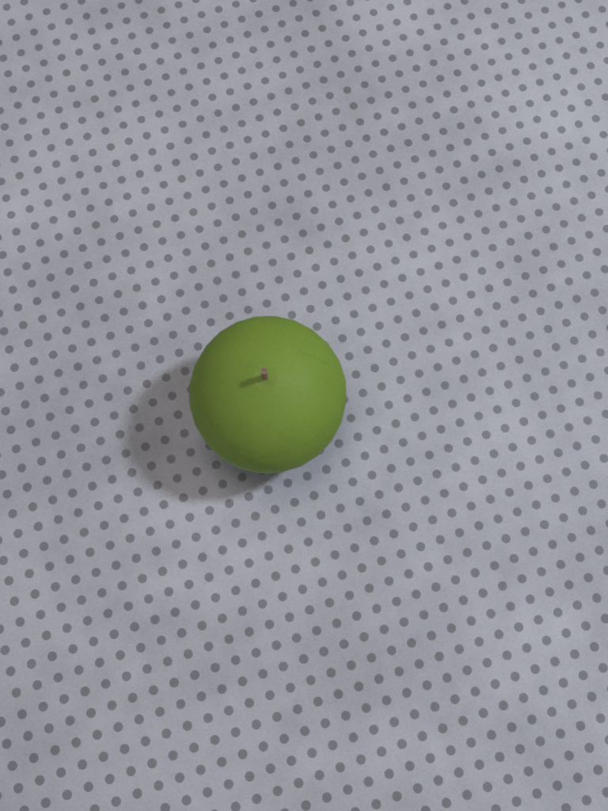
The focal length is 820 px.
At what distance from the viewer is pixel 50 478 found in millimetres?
371

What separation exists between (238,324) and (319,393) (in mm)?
45

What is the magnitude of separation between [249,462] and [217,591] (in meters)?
0.068

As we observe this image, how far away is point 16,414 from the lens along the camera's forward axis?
1.237 ft

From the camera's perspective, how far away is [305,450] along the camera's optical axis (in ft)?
1.082

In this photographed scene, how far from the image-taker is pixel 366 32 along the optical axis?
1.373 feet

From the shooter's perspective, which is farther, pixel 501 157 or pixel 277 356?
pixel 501 157

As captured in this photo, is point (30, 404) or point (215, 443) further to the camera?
point (30, 404)

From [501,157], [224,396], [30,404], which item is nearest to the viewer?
[224,396]

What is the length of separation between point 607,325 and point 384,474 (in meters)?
0.127

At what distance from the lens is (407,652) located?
0.356 m

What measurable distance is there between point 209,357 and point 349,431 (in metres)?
0.081

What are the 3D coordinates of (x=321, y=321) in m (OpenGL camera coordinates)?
(0.008, 0.039, -0.387)

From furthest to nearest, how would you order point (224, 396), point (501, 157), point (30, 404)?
point (501, 157) > point (30, 404) > point (224, 396)

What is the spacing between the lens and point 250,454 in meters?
0.326

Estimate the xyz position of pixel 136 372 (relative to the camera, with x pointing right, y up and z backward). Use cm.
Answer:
(-7.8, 1.5, -38.1)

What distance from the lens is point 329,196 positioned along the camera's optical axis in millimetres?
400

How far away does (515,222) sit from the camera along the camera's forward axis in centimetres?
39.7

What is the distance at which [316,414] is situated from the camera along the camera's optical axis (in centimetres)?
32.4

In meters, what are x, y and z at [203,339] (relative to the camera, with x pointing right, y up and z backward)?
(-0.047, 0.031, -0.385)

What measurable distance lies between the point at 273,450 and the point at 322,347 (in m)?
0.047

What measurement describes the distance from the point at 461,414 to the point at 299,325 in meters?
0.092
